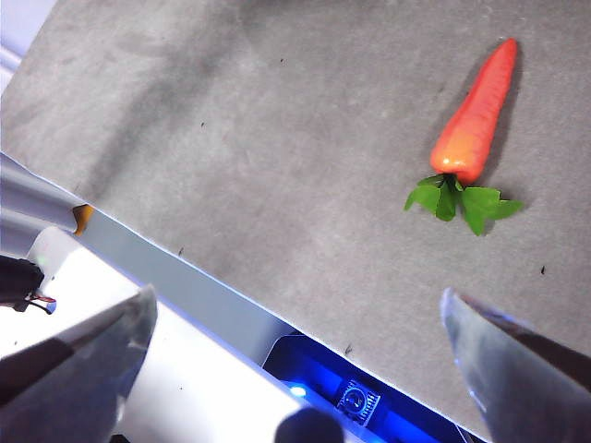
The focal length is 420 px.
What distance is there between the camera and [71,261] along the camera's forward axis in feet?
1.785

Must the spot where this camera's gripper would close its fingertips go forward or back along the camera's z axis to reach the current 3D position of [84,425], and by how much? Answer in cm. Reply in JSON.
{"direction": "back", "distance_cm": 4.0}

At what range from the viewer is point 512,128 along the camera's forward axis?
0.356 metres

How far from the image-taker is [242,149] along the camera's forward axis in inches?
18.75

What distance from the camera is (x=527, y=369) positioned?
94 millimetres

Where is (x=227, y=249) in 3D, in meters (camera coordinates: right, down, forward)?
(-0.080, 0.031, 0.442)

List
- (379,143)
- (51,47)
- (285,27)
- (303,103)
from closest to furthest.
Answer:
(379,143), (303,103), (285,27), (51,47)

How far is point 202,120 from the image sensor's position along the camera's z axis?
517mm

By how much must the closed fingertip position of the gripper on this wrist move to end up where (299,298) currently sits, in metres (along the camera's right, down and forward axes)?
(-0.003, 0.048, 0.257)

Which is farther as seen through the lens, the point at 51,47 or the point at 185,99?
the point at 51,47

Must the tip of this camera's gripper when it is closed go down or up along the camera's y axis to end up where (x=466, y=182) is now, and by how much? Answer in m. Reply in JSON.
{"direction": "up", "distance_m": 0.057}

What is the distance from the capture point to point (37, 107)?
0.692 meters

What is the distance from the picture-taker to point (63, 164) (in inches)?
24.11

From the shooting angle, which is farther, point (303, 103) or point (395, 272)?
point (303, 103)

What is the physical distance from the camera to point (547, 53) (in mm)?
363

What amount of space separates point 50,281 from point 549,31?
0.629 metres

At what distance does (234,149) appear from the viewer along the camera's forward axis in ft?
1.577

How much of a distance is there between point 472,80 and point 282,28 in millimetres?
243

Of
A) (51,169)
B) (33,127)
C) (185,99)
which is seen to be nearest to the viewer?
(185,99)

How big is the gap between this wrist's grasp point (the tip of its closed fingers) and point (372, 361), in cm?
23.8

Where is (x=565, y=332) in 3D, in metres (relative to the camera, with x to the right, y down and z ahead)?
(0.186, 0.080, 0.296)

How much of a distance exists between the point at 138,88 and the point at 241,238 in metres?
0.305

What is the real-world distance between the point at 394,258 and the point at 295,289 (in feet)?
0.324

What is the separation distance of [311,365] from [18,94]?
33.04 inches

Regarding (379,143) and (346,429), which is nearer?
(346,429)

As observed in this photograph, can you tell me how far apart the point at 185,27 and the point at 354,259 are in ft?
1.404

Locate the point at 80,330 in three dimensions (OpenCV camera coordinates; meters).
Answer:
(-0.052, 0.026, 0.099)
